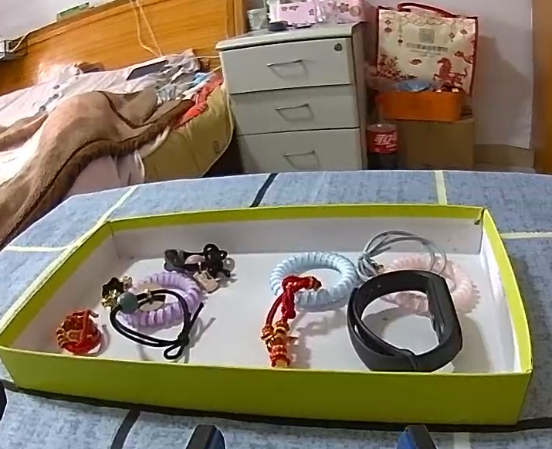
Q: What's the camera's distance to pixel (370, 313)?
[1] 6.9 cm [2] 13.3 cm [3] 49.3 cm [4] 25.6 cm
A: [4]
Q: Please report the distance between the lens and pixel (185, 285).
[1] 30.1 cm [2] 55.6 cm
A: [1]
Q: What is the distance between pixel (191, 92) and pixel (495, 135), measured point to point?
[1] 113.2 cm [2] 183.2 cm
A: [1]
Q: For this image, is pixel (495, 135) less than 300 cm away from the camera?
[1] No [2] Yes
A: [2]
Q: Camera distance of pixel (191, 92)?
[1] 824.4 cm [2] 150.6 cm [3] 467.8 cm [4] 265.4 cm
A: [2]
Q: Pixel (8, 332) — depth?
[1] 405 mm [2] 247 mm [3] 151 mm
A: [2]
